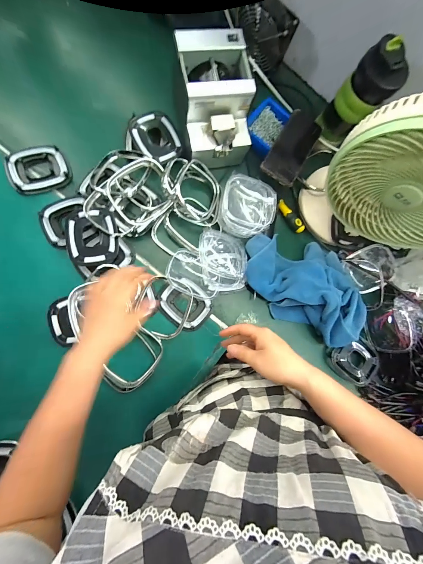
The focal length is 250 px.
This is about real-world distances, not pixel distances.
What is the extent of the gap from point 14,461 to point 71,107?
0.864 m

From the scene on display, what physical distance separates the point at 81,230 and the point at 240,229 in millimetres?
314

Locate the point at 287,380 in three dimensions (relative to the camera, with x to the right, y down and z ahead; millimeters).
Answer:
(106, 136, 350)

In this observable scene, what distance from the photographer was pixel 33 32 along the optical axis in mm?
639

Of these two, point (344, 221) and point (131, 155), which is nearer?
point (344, 221)

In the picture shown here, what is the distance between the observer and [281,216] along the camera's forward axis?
592mm

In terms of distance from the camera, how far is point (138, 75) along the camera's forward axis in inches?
31.45

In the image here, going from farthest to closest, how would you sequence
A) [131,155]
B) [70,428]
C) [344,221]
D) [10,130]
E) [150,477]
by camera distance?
[10,130], [131,155], [344,221], [70,428], [150,477]

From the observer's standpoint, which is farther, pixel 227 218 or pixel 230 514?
pixel 227 218

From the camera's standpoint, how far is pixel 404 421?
1.868 ft

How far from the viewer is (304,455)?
0.822 ft

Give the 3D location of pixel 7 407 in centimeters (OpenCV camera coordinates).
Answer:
(-41.9, 25.7, 51.9)

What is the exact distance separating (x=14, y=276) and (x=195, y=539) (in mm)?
587

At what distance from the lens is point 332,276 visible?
0.542m

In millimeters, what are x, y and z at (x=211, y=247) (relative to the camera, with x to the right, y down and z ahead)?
(0, -72, 524)

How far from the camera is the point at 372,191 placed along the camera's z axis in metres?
0.394

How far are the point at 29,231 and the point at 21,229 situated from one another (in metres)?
0.017

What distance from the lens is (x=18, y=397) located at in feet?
1.775

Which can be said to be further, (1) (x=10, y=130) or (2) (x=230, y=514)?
(1) (x=10, y=130)

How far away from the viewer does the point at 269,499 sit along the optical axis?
0.206m

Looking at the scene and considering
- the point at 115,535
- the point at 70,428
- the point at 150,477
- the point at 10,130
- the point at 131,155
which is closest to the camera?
the point at 115,535

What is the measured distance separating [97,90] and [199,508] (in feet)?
3.307

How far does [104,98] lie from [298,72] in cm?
57.3
